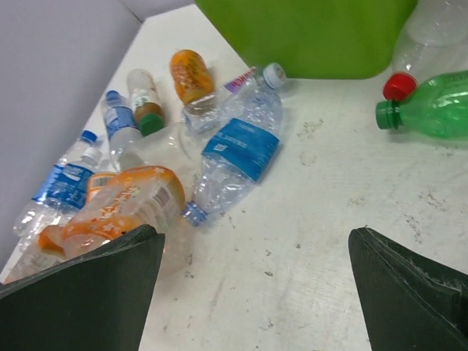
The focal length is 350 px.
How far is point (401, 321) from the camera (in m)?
0.096
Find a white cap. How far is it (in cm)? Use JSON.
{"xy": [274, 71], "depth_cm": 46.7}
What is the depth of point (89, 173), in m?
0.612
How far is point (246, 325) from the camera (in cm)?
36.6
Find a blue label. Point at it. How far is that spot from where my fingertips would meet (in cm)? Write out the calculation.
Where the fingertips would meet: pixel (254, 232), depth ≈ 14.9 cm
Blue label: pixel (245, 144), depth ≈ 44.7 cm
Forward = object depth - fingertip depth = 44.7 - 14.9 = 29.8 cm
Right of the fingertips ≈ -1.7 cm
Down from the fingertips ≈ -7.7 cm
Total distance = √(forward² + right² + down²) = √(29.8² + (-1.7)² + (-7.7)²) = 30.8 cm
